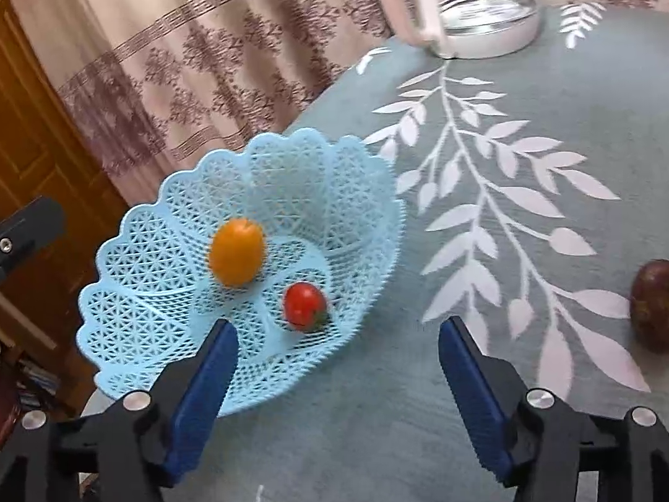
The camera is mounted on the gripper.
1 cm of clearance, enough for the red tomato?
No.
I'd like to know the width of the orange at x=236, y=254. Give it in cm.
3.7 cm.
Report the depth value at the red tomato. Give it in cm.
20.0 cm.
